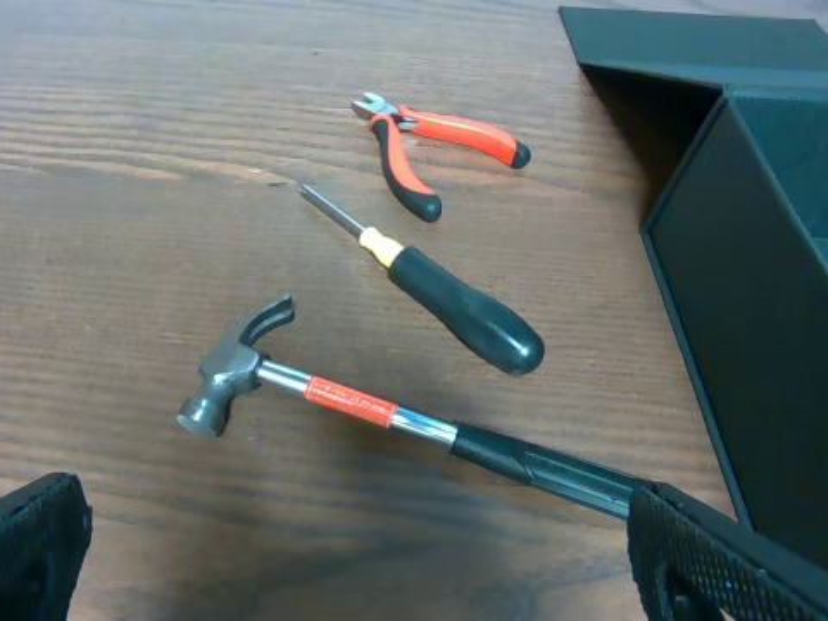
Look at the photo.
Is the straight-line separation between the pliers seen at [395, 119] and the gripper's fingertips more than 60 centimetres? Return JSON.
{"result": false}
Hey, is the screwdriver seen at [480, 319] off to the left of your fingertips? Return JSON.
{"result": false}
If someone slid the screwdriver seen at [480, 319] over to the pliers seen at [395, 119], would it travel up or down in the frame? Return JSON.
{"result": "up"}
